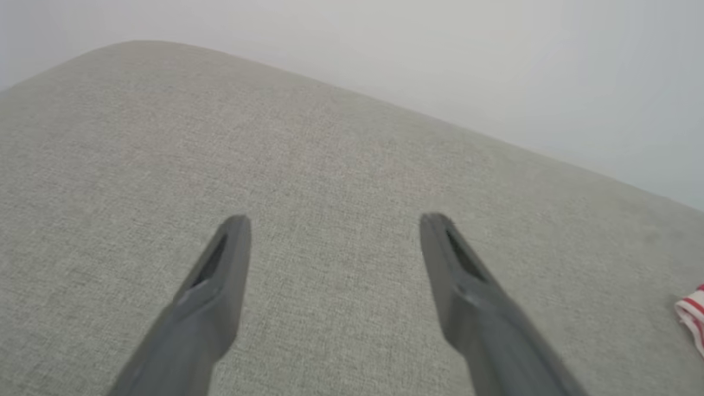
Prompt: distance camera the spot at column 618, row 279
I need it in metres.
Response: Looks like 0.308 m.

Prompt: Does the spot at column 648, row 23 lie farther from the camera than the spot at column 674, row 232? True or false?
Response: true

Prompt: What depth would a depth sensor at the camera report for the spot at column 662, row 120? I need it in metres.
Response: Close to 0.619 m.

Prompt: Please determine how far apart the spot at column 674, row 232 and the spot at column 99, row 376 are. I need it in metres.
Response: ~0.457 m

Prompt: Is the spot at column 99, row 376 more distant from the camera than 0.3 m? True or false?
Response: false

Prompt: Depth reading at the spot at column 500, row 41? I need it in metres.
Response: It's about 0.578 m away.

